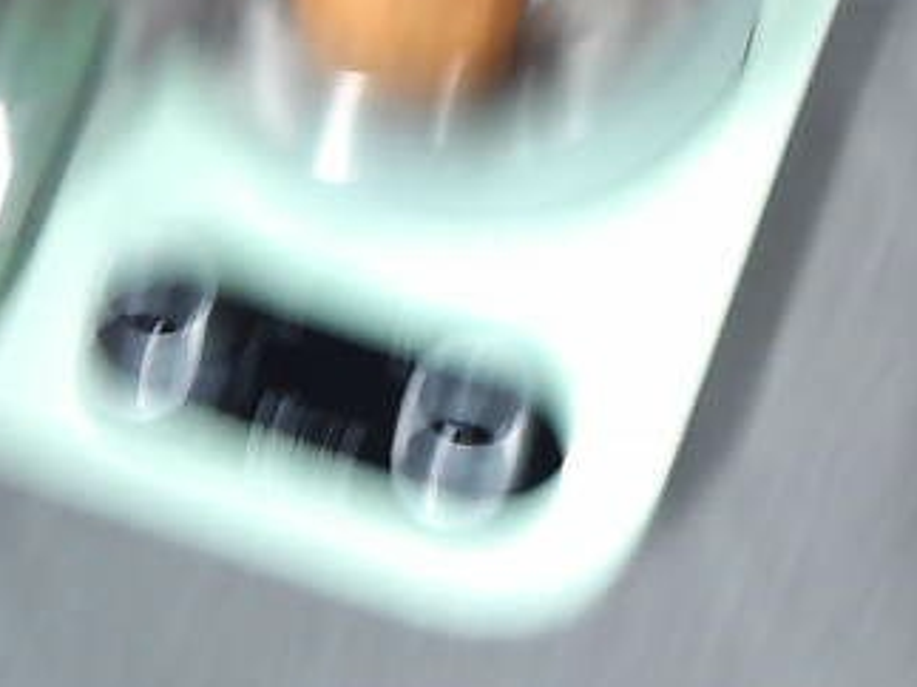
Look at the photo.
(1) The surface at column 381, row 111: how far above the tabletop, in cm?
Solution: about 14 cm
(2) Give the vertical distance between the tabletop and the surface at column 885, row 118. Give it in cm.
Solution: about 0 cm
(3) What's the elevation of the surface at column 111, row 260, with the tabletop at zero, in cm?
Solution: about 7 cm
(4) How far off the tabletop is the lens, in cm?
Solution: about 38 cm
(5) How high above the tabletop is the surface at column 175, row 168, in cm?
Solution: about 5 cm
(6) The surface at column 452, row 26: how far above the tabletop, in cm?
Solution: about 13 cm
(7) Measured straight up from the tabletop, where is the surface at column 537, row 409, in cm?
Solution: about 6 cm
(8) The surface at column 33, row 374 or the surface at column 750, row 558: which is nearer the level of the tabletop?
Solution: the surface at column 750, row 558
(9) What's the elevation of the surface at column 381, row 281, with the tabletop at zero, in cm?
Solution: about 5 cm
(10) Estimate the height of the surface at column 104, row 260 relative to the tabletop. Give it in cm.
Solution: about 7 cm
